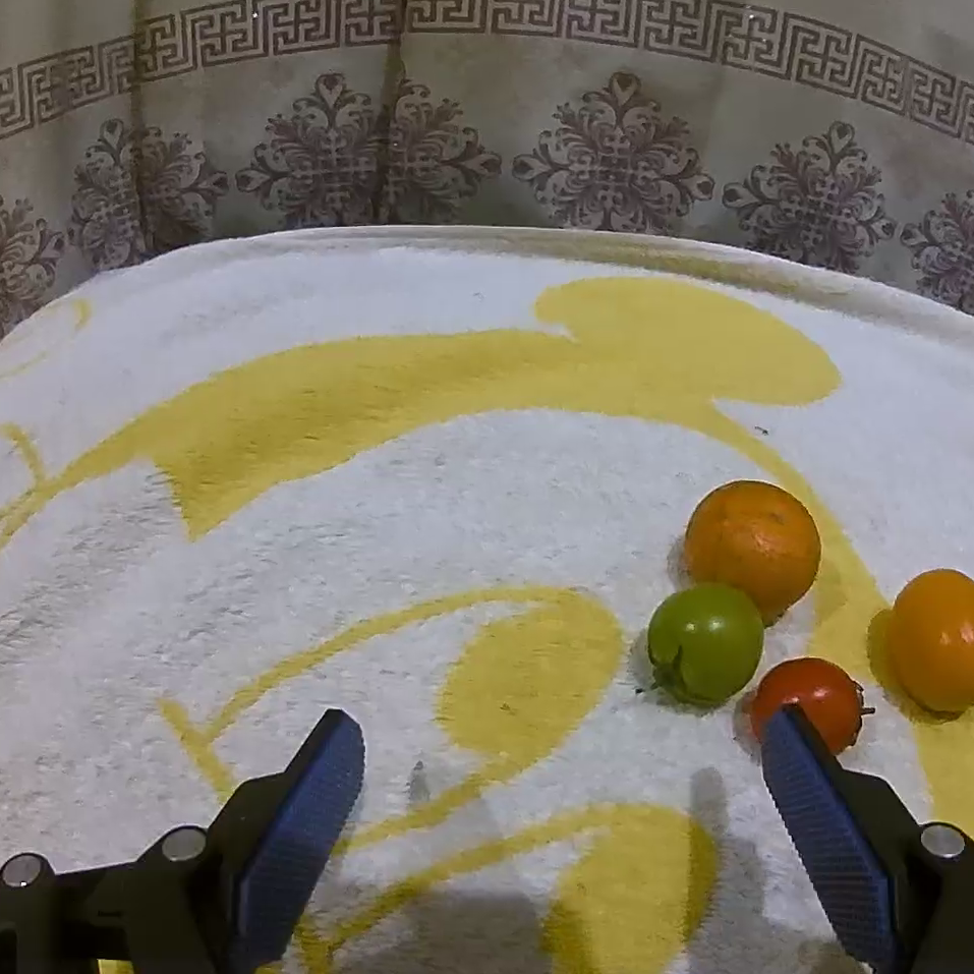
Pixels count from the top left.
Prompt: width of the green tomato at x=707, y=628? A rough figure will do. Reply in plain English.
Response: Looks like 28 millimetres.

Prompt: If I'm looking through this camera, how far away is the small red tomato at x=832, y=701? A rough figure will do. Reply in plain English.
Response: Somewhere near 134 millimetres.

